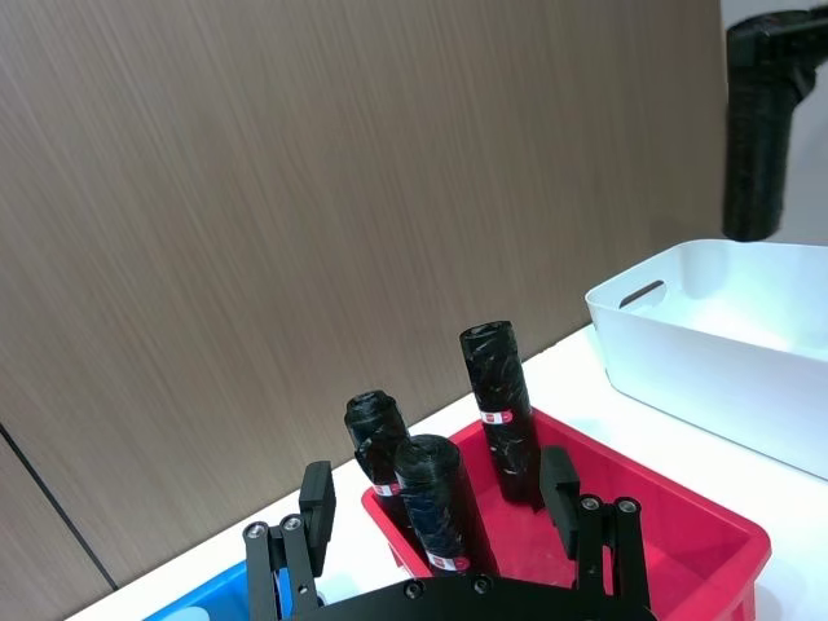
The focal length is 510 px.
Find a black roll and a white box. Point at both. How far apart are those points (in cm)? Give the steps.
Black roll: at (444, 514), depth ≈ 29.6 cm
White box: at (719, 342), depth ≈ 41.1 cm
Gap across the image ≈ 24.8 cm
Depth gap = 41.1 - 29.6 = 11.5 cm
Total distance = √(gap across the image² + depth gap²) = √(24.8² + 11.5²) = 27.3 cm
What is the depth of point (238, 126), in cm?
49.0
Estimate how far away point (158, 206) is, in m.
0.472
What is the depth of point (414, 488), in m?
0.290
